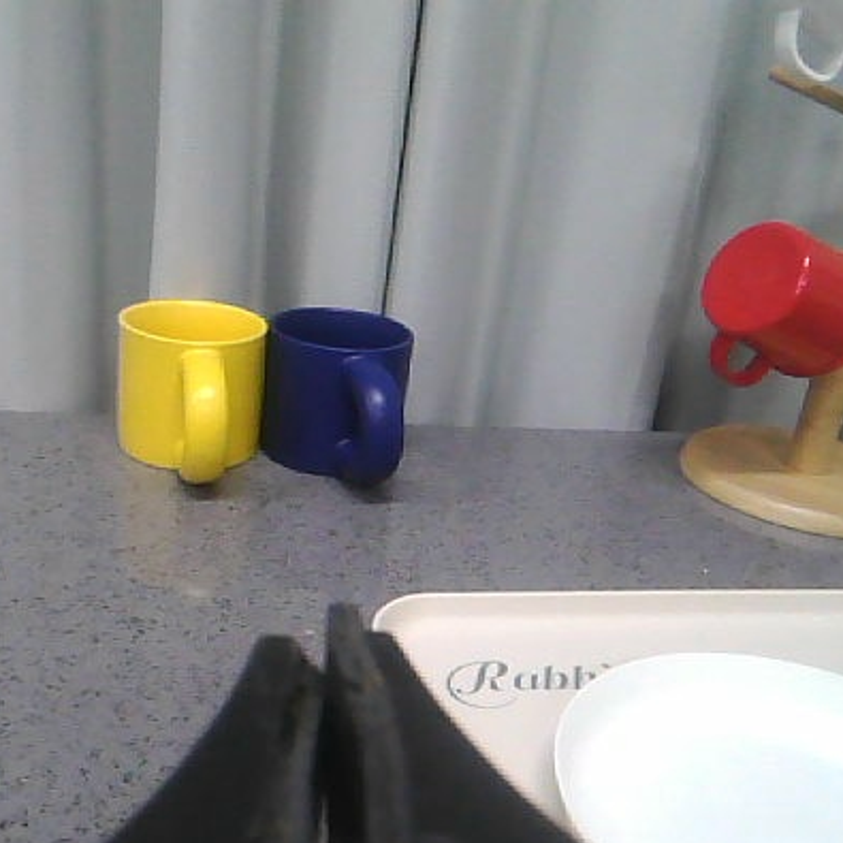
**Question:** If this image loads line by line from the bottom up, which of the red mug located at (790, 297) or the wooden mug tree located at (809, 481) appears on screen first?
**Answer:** the wooden mug tree

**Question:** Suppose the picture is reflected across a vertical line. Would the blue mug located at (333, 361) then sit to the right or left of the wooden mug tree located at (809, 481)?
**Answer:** right

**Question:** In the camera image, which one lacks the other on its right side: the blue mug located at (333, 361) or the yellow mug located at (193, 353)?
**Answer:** the blue mug

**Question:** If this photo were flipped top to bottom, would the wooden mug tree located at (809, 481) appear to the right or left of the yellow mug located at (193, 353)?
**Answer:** right

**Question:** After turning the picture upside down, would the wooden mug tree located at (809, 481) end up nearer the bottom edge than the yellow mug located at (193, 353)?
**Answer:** no

